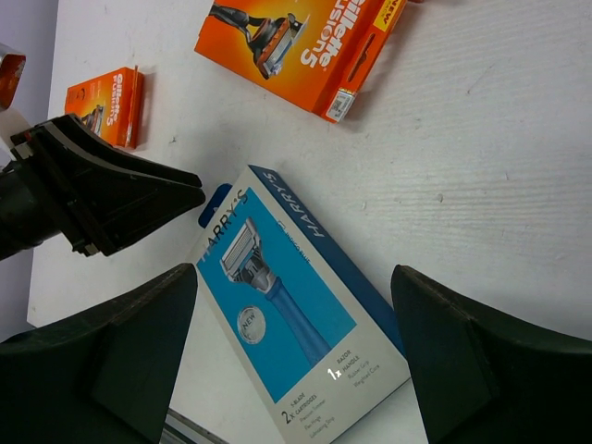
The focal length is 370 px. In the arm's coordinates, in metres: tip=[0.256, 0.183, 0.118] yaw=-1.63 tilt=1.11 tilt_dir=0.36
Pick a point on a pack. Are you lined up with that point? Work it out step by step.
Pack: at (296, 305)
Going straight down, the gripper lands at: (402, 262)
Error right in the image: about -0.060 m
Error up in the image: about -0.030 m
Image right, in the arm's axes = (cos(yaw), sin(yaw)) = (cos(-1.63), sin(-1.63)) = (-0.059, -0.998)
Image up, in the arm's axes = (-sin(yaw), cos(yaw)) = (0.998, -0.059)
Move = error right * image right + error up * image up = -0.060 * (-0.059, -0.998) + (-0.030) * (0.998, -0.059) = (-0.026, 0.062) m
Goal = tip + move = (0.256, 0.183) + (-0.026, 0.062) = (0.230, 0.245) m
Distance to move = sqrt((-0.026)^2 + 0.062^2) = 0.067 m
Lined up (within 0.02 m)? 0.067 >= 0.02, so no
